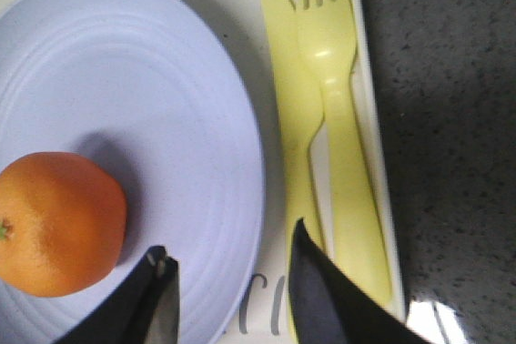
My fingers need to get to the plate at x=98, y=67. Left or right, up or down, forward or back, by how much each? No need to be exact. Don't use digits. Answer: left eight centimetres, then up two centimetres, then forward seventeen centimetres
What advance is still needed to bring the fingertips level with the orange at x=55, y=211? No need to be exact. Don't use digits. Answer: eight centimetres
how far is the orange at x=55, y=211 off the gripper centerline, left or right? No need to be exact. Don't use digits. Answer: left eight centimetres
